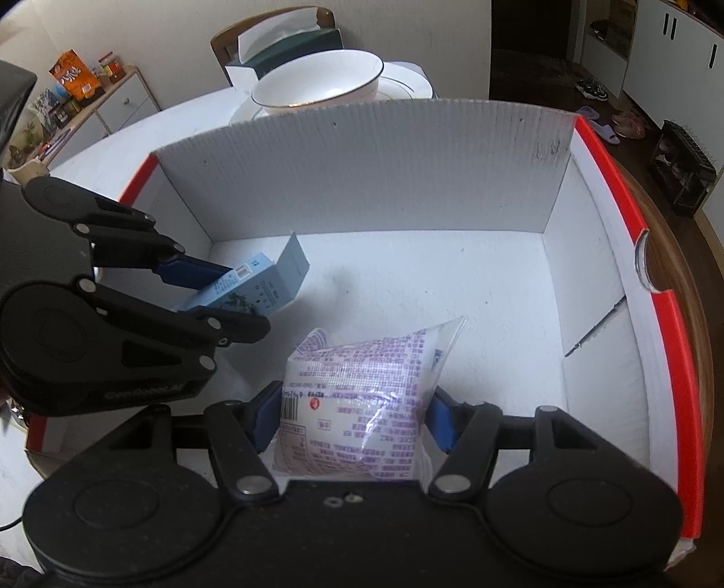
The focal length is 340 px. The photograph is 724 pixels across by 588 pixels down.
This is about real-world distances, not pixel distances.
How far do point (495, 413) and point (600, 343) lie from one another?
0.096m

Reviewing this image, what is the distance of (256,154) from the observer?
19.4 centimetres

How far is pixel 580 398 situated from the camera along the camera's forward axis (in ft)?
0.494

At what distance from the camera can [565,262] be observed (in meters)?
0.184

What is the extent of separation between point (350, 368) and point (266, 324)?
0.264 ft

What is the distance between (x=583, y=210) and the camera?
150mm

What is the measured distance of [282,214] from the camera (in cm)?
24.1

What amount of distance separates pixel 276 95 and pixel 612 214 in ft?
0.925

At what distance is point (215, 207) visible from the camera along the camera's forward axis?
237mm

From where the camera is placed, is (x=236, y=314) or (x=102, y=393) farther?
(x=236, y=314)

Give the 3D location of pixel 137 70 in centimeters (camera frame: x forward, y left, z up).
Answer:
(85.1, 85.2, 93.0)

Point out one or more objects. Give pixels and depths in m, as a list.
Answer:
- box (407, 180): 0.205 m
- carton (254, 289): 0.175 m

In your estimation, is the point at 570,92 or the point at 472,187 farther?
the point at 570,92

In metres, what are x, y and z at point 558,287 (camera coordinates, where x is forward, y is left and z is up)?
(0.196, -0.136, 0.015)

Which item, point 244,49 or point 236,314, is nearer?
point 236,314

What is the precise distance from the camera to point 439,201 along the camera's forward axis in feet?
0.710

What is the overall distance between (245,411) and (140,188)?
0.176 meters

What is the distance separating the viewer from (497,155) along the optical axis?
6.87 inches
